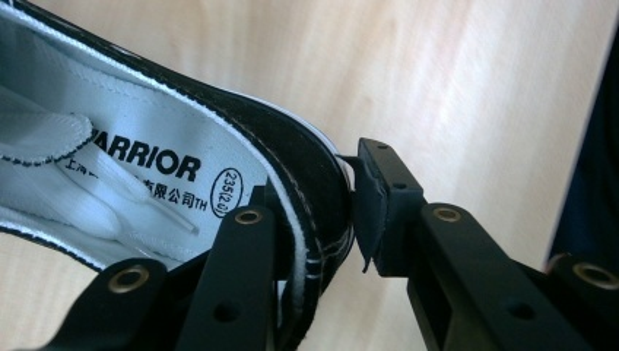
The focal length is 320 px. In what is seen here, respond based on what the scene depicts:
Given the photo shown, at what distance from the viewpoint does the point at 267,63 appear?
0.640 feet

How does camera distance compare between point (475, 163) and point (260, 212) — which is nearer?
point (260, 212)

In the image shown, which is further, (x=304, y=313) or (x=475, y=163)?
(x=475, y=163)

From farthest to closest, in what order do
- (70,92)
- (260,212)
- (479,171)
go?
(479,171) > (70,92) > (260,212)

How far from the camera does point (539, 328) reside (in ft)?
0.156

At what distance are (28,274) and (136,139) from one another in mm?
133

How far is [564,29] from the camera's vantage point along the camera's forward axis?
7.28 inches

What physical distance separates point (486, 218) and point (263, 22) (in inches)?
7.09

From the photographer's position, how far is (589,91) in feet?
0.604

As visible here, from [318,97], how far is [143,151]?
0.102 meters

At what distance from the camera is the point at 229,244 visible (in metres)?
0.069

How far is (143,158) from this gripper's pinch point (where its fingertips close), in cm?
10.2

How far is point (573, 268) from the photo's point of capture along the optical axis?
0.063m

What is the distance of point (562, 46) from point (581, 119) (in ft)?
0.146

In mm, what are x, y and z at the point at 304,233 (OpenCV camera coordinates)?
(-1, 15, 83)

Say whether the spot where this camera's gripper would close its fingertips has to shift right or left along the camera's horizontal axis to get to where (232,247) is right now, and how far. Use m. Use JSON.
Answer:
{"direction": "left", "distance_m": 0.021}

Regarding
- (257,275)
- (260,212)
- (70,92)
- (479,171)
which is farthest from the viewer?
(479,171)

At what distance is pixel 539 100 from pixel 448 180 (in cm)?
7.1

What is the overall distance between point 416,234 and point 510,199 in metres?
0.140

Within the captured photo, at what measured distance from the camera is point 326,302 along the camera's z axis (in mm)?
194

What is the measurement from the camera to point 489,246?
6.7cm

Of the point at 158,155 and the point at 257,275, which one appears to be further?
the point at 158,155

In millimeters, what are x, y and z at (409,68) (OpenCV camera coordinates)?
(60, -65, 190)

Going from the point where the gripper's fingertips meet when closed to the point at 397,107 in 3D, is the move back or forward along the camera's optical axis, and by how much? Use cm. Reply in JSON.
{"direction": "forward", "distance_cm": 8.3}

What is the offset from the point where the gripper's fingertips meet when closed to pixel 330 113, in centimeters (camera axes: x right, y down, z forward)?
(0.8, -3.3, 8.6)

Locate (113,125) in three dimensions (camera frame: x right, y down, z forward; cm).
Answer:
(-9.9, -2.6, 15.9)

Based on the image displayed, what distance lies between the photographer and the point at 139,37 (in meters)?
0.199
